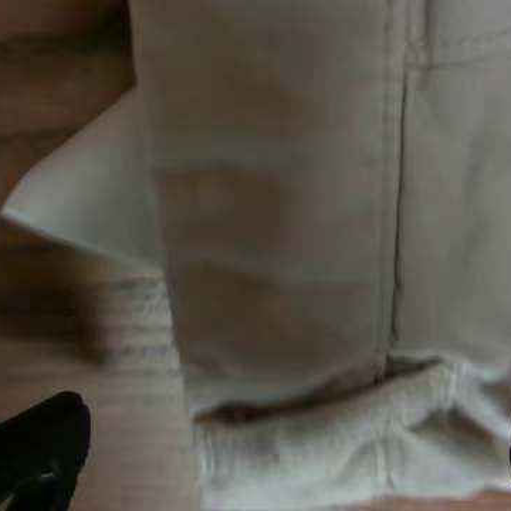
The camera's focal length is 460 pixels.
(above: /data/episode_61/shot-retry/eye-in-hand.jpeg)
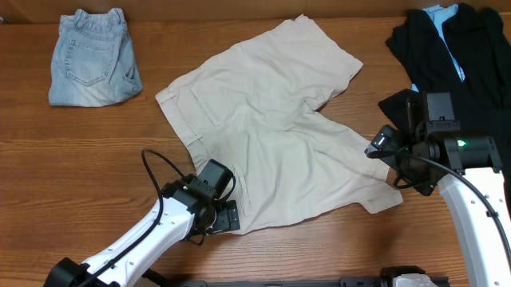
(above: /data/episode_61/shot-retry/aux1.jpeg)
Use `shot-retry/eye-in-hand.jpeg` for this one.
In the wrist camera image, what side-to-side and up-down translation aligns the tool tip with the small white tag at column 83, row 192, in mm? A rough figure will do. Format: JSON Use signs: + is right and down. {"right_mm": -38, "down_mm": -47}
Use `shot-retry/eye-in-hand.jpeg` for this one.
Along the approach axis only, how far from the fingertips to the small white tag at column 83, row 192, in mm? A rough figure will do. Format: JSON {"answer_mm": 6}
